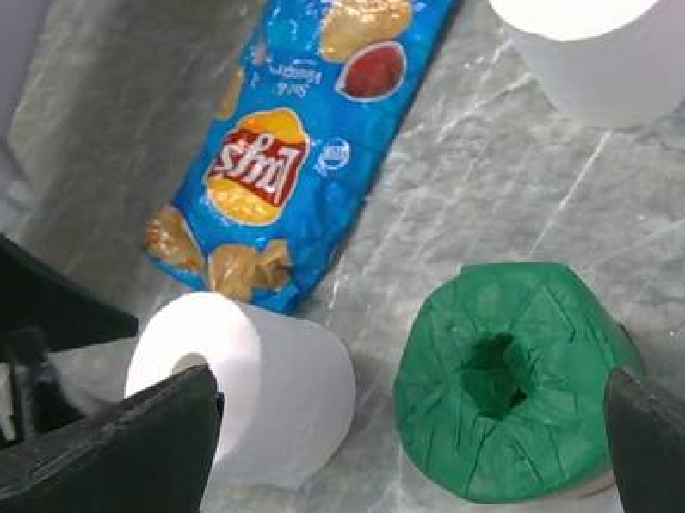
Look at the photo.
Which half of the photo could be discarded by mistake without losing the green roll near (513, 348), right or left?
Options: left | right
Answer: left
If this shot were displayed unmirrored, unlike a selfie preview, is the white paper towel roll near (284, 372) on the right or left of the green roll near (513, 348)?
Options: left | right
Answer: left
